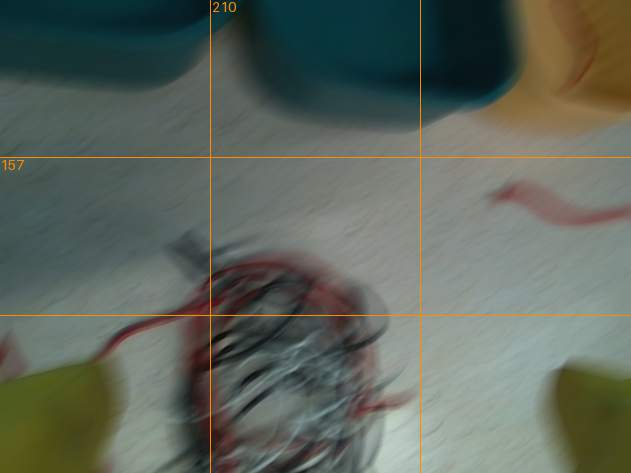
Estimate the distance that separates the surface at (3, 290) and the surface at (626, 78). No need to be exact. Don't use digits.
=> forty-five centimetres
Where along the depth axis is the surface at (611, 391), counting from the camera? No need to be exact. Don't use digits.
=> seven centimetres
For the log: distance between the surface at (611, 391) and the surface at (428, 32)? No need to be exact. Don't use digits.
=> twenty-nine centimetres
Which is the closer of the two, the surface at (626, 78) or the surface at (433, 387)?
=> the surface at (433, 387)
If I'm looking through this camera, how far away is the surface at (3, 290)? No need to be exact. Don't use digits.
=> nineteen centimetres
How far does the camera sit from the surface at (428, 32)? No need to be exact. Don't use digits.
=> thirty-one centimetres
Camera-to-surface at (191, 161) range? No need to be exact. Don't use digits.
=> twenty-four centimetres
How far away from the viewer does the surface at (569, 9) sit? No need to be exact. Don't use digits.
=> thirty-eight centimetres
